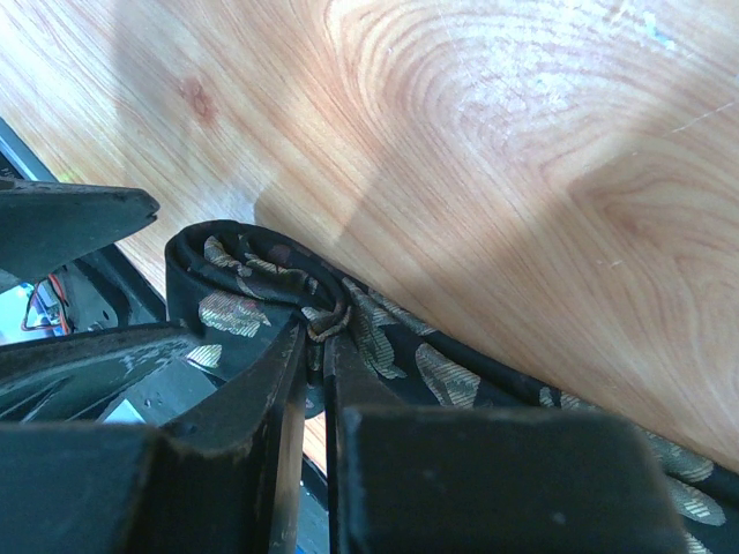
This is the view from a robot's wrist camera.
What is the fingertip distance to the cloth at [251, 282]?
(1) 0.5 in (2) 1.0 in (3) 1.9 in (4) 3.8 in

(2) 1.0 in

